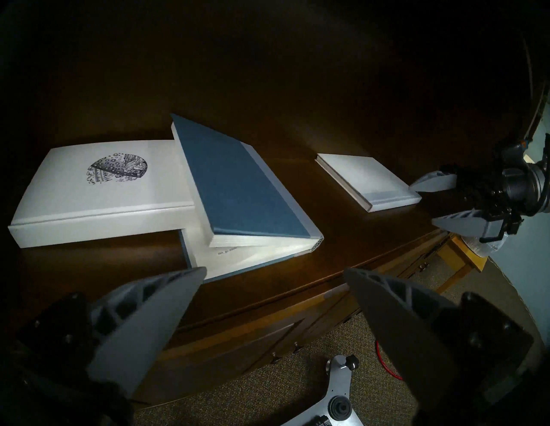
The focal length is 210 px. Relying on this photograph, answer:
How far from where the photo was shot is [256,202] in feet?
0.773

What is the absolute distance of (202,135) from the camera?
30.1cm

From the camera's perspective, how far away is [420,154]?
56.5 centimetres

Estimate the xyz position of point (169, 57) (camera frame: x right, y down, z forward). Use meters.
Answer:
(-0.142, -0.213, 0.246)

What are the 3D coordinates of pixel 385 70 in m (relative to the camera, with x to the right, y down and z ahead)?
(0.250, -0.324, 0.417)

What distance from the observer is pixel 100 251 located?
19.2 centimetres

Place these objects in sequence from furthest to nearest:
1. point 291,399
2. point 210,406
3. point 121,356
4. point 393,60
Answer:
point 291,399
point 210,406
point 393,60
point 121,356

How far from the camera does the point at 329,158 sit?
506mm

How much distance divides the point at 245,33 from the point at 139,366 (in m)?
0.375

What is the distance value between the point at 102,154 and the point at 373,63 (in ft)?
1.715

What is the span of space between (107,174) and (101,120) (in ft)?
0.361

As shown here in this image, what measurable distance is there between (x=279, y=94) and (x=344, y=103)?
0.169 metres

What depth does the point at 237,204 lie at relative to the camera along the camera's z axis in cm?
21.0

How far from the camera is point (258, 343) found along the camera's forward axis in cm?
27.9

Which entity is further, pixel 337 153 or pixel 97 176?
pixel 337 153

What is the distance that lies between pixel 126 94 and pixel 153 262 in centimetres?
23.6

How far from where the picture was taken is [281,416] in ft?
2.199

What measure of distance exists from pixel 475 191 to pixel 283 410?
93.8cm

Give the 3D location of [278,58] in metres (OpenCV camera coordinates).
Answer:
(0.007, -0.253, 0.314)

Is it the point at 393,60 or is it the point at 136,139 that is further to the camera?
the point at 393,60

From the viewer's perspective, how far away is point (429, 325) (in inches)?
2.18

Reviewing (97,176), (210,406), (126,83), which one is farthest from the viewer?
(210,406)

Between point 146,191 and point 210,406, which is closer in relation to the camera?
point 146,191
